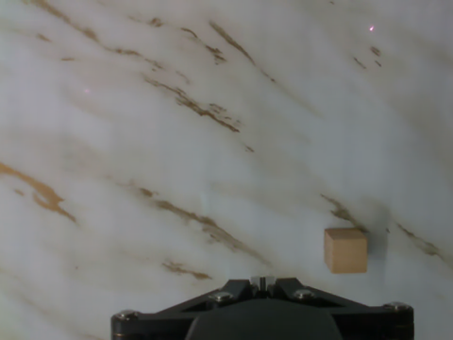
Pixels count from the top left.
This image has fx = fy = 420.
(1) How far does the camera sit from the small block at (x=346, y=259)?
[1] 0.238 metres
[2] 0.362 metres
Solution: 2
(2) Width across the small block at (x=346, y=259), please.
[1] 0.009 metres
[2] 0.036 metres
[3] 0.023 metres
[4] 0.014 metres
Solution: 2
